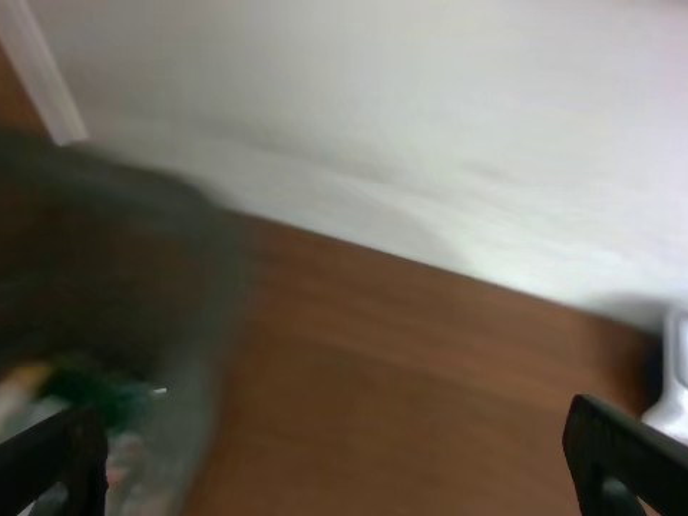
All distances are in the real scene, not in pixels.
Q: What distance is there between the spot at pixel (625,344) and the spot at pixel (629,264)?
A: 12.7cm.
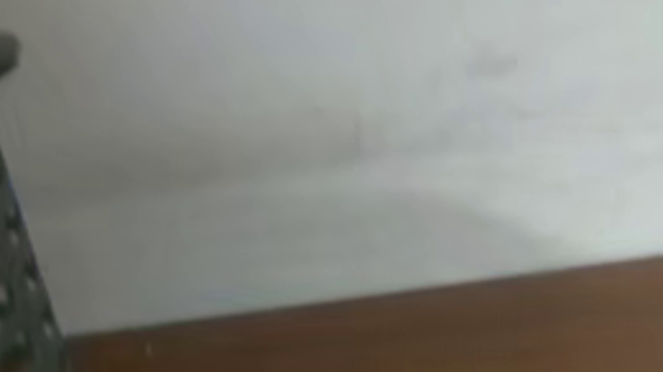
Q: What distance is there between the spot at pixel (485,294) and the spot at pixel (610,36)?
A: 21.3cm.
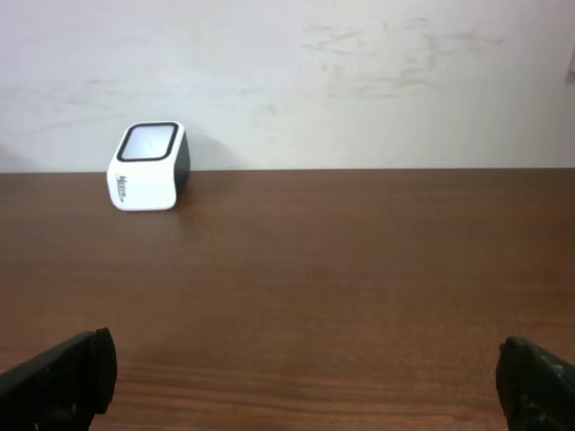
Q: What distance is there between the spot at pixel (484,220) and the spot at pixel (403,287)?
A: 17.6cm.
